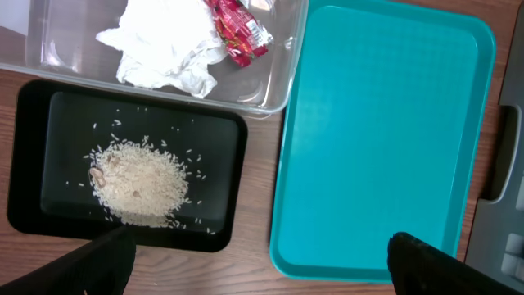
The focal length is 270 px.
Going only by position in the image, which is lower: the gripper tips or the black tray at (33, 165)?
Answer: the gripper tips
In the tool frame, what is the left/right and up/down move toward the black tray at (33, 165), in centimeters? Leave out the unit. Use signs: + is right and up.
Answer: [-29.8, -9.7]
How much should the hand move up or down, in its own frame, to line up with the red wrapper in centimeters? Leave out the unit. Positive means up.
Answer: 6.0
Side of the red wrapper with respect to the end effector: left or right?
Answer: left
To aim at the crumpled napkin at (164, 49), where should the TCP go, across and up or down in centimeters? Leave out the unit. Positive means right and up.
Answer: [-12.3, 3.7]
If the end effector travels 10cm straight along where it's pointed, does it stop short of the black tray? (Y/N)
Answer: Y
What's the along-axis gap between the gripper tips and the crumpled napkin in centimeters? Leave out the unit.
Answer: 28.1
